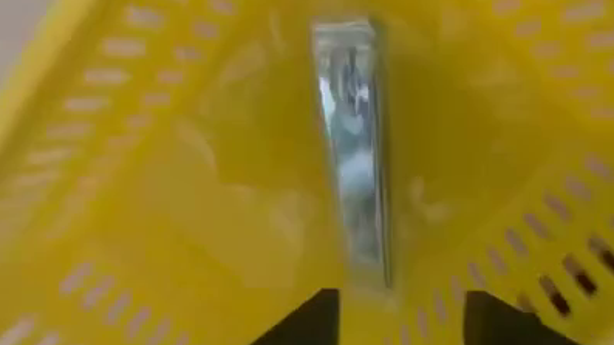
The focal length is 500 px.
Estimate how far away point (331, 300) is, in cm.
9.9
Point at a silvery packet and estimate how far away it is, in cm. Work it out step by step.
Pixel: (354, 143)
Opposite edges: (343, 21), (369, 283)
Size in pixels = sqrt((369 - 343)^2 + (283 - 21)^2) = 263 px
Actual size ≈ 6.8 cm
Distance = focal length * actual size / size in pixels = 500 * 6.8 / 263 = 12.9 cm
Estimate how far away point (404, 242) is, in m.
0.15
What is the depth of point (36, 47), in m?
0.08
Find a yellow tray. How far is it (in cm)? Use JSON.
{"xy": [76, 235], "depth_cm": 14.1}
